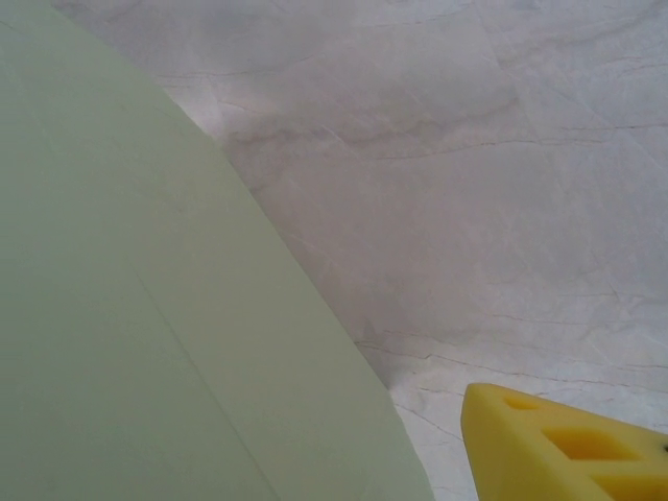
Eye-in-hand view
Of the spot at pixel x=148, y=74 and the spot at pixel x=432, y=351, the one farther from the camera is the spot at pixel x=148, y=74.
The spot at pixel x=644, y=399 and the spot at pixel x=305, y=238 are 180 millimetres apart.
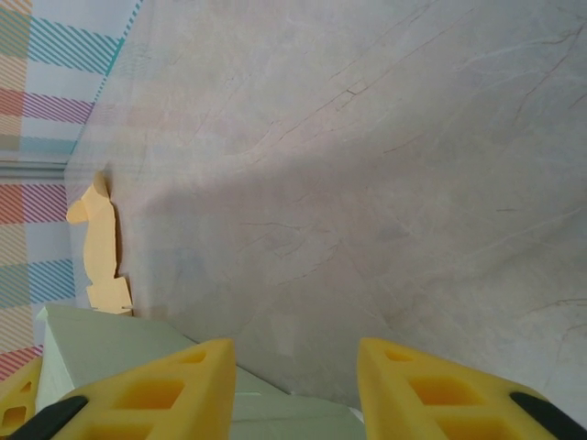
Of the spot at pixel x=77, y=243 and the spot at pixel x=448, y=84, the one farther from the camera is the spot at pixel x=77, y=243.
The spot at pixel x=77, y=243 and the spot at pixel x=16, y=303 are 211 millimetres apart.
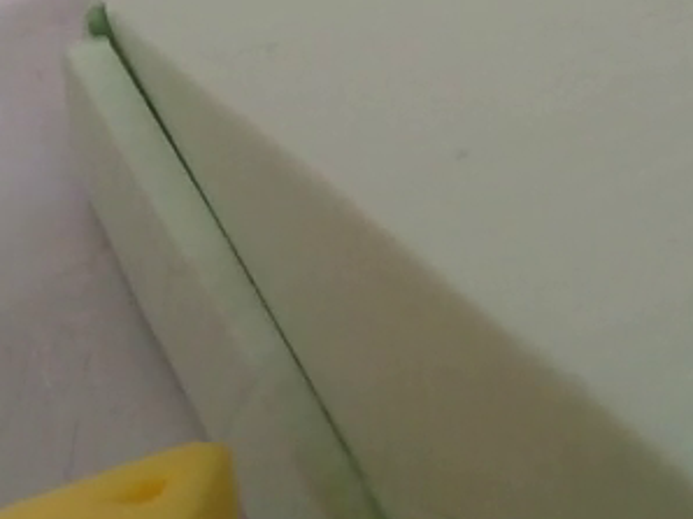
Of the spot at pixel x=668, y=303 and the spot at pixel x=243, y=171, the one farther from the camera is the spot at pixel x=243, y=171.
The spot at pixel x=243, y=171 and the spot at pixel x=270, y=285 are 13 millimetres apart.
